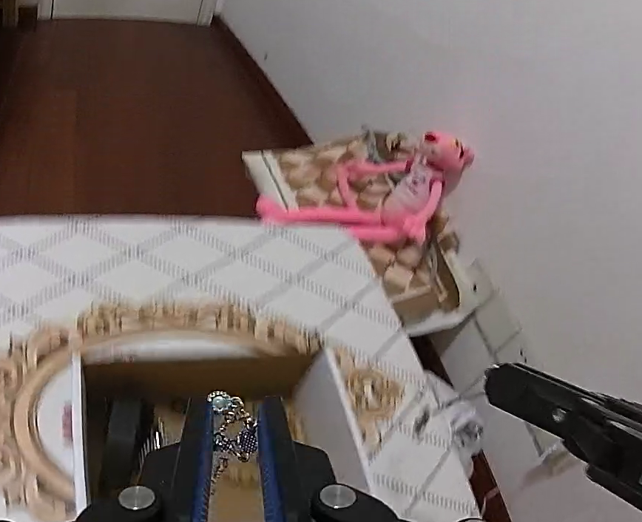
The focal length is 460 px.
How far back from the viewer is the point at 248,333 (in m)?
0.397

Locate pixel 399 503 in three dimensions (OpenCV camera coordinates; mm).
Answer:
(73, 197, 337)

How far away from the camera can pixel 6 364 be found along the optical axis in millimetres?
282

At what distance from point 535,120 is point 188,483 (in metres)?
0.852

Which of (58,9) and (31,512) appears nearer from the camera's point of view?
(31,512)

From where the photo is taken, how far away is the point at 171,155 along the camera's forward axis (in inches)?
50.67

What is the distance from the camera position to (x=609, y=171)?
2.063ft

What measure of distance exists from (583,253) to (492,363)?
0.293 m

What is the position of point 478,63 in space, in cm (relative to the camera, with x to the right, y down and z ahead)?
(34.2, -40.4, 84.4)

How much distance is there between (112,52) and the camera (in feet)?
5.439

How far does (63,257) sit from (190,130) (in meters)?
1.145

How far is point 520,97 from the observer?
0.771m

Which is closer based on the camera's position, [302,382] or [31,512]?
[31,512]

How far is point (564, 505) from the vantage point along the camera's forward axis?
2.176 feet

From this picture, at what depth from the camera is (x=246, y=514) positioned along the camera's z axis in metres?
0.285

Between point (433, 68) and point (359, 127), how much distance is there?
318mm

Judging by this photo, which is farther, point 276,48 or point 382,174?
point 276,48
